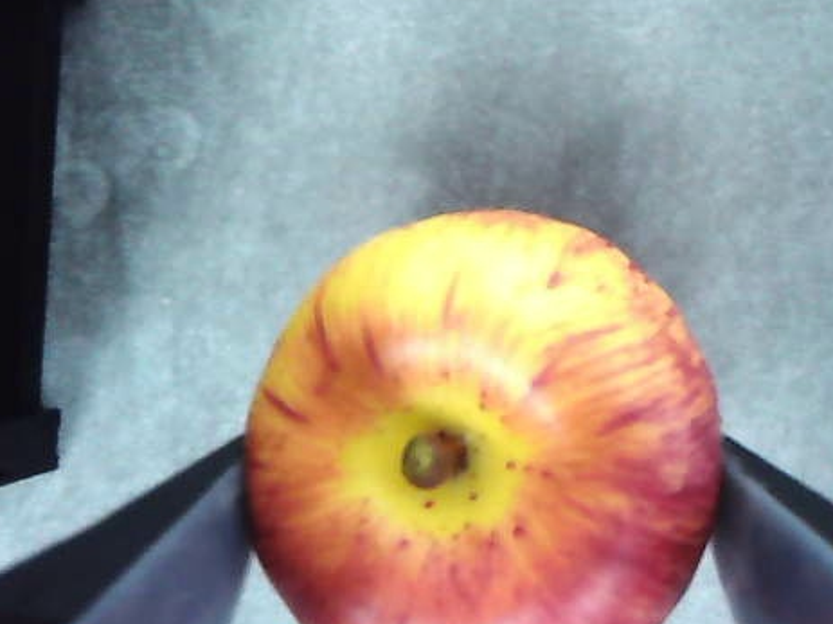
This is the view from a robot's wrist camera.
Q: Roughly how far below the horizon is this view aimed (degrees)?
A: 76 degrees
